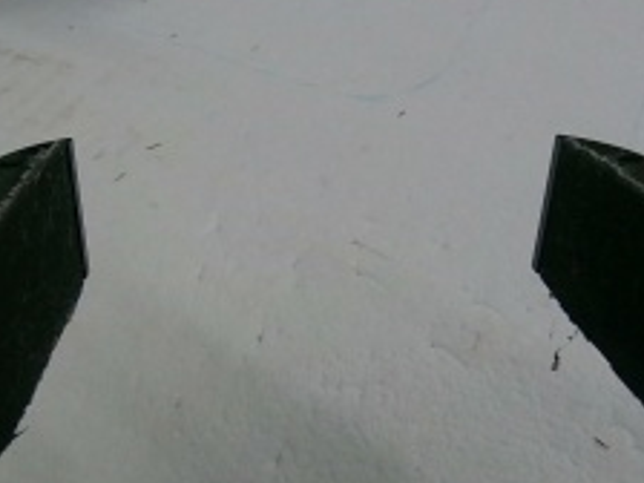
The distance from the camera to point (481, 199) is 0.20 meters.
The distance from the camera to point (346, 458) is 0.15 meters.
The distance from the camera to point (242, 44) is 0.26 meters.
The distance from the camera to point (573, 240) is 0.10 meters.
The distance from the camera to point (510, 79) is 0.25 meters.
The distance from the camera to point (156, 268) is 0.18 meters.
